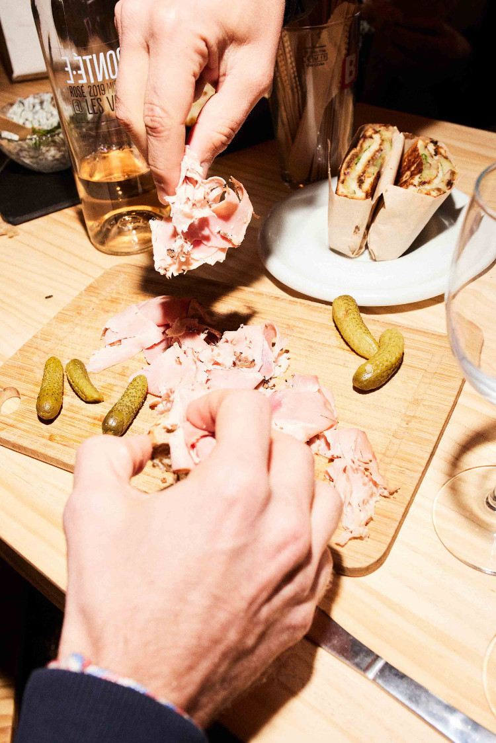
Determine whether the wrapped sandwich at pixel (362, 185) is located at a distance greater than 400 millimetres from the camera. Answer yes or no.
yes
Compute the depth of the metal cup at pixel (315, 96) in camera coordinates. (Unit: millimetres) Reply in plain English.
From the viewpoint of this photo, the metal cup at pixel (315, 96) is 759 millimetres away.
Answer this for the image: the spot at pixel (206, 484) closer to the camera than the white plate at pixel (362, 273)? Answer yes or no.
yes
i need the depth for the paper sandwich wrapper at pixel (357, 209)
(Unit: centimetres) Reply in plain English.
Seen from the camera, the paper sandwich wrapper at pixel (357, 209) lies at a depth of 67.5 centimetres.
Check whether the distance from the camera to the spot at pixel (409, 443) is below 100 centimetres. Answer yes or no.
yes
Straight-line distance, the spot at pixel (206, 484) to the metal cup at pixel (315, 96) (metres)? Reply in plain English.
The vector from the spot at pixel (206, 484) to the metal cup at pixel (315, 96) has a length of 0.441 metres.
